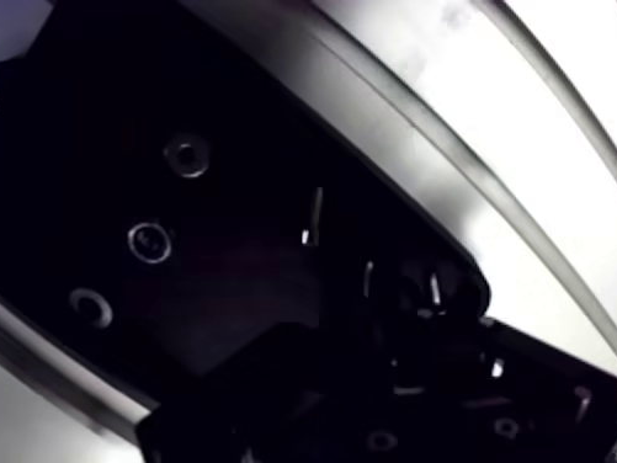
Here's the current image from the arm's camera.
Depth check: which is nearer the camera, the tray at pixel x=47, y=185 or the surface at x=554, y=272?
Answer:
The tray at pixel x=47, y=185
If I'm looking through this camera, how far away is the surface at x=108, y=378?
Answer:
230 millimetres
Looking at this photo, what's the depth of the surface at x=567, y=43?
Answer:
152 millimetres
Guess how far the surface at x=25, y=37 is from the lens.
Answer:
154 millimetres
